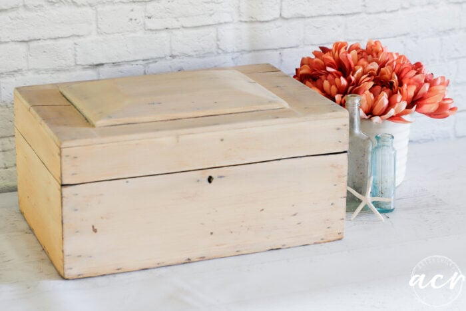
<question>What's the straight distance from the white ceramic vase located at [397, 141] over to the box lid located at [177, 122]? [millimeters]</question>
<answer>385 mm.</answer>
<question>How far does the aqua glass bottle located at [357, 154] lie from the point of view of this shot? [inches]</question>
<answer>65.0 in.</answer>
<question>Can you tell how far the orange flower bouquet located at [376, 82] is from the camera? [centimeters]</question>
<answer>170.4 cm.</answer>
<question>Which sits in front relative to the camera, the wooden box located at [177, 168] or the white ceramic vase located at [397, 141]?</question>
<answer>The wooden box.</answer>
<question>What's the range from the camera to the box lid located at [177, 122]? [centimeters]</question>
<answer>149.7 cm.</answer>
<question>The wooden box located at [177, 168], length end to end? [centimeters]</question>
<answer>42.4 cm.</answer>
